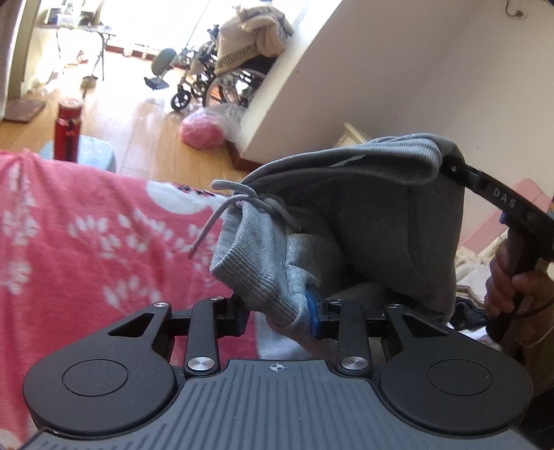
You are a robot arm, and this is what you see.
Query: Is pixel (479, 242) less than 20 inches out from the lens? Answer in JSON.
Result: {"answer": false}
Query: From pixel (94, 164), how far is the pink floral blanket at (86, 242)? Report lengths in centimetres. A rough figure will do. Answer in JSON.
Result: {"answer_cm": 50}
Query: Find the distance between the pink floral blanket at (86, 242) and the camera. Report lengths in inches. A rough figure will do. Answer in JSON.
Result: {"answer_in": 9}
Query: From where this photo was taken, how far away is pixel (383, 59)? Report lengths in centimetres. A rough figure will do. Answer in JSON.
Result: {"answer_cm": 108}
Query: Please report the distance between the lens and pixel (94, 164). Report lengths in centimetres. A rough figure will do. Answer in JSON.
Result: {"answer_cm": 57}
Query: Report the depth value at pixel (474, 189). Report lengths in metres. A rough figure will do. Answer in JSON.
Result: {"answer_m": 0.17}
